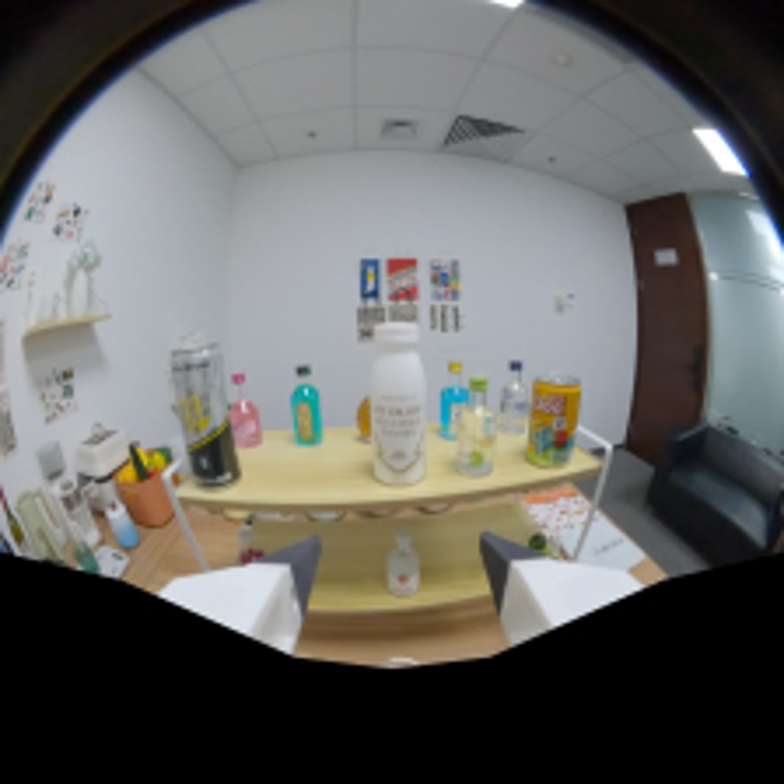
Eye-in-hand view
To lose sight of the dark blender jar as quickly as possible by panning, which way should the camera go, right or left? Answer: Right
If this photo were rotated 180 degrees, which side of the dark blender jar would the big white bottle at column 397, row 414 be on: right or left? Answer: Left
